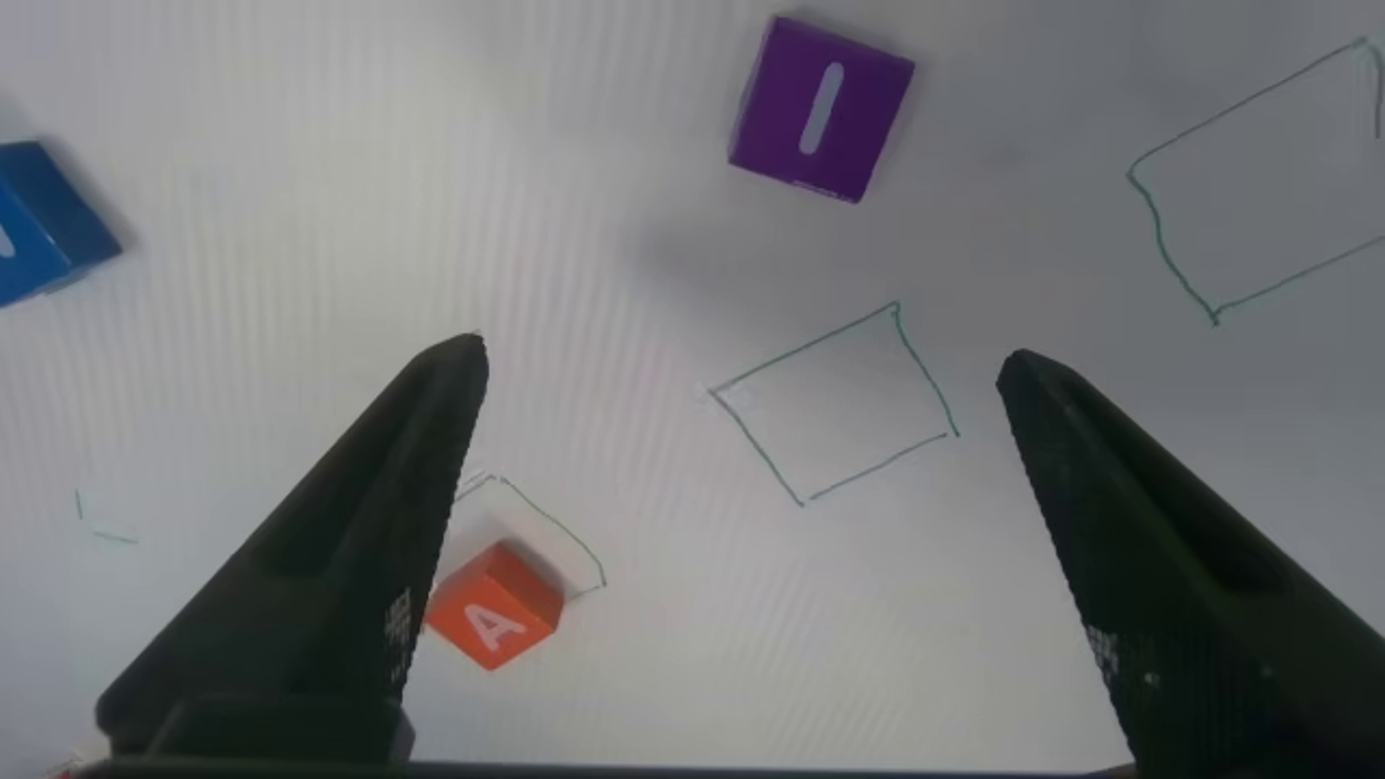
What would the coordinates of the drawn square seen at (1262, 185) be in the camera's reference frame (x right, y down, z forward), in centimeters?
(13.3, -4.9, 16.0)
